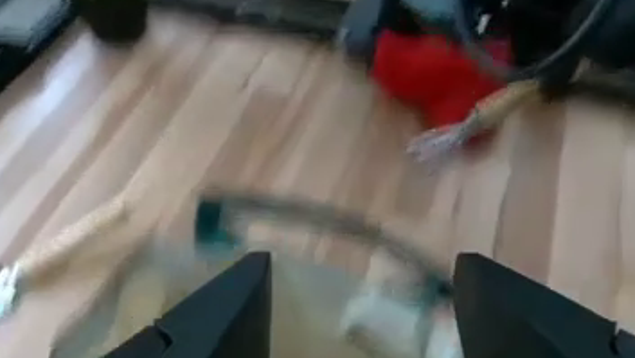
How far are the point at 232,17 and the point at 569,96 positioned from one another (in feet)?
1.232

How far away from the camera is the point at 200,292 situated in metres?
0.086

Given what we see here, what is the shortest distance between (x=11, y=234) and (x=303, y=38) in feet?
1.176

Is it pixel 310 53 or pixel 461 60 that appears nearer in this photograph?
pixel 461 60

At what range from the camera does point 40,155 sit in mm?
540

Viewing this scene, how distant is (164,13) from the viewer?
68.4 cm

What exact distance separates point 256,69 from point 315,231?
0.711ft

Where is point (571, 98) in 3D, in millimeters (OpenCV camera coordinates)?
(256, -82, 591)

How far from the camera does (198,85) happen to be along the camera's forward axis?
602 mm

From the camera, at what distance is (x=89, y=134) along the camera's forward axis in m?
0.557

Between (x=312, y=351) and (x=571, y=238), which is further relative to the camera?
(x=571, y=238)

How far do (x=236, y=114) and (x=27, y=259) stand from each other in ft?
0.751

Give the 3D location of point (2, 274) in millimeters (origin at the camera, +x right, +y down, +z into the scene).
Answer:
(-252, 76, 458)

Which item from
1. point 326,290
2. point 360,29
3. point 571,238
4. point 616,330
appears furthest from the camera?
point 360,29

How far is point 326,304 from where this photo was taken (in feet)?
0.987

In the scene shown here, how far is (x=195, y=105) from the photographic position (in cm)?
58.4

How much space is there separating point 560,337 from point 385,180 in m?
0.452

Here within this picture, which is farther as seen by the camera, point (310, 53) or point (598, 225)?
point (310, 53)

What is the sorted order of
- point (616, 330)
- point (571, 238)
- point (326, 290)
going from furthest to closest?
1. point (571, 238)
2. point (326, 290)
3. point (616, 330)

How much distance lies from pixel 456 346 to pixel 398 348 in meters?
0.031

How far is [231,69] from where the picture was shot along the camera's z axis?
0.619 metres

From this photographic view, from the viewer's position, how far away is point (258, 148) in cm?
54.5

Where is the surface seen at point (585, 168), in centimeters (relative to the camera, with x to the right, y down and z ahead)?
(24.3, -1.0, 53.1)
